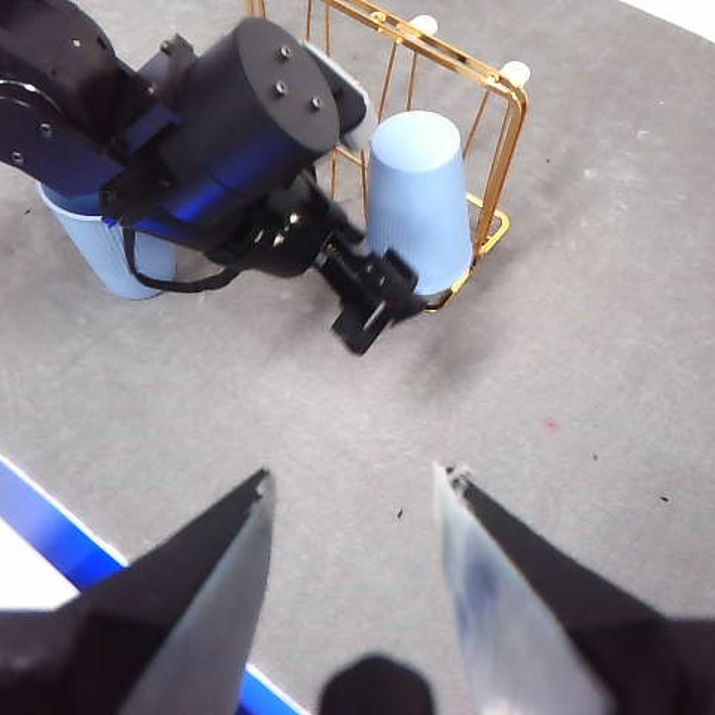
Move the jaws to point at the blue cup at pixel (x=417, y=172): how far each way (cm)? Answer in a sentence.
The sideways and vertical offset from the gripper's axis to the blue cup at pixel (x=417, y=172) is 3.1 cm to the right and 2.9 cm up.
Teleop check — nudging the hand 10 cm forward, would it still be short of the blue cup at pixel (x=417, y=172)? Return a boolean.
True
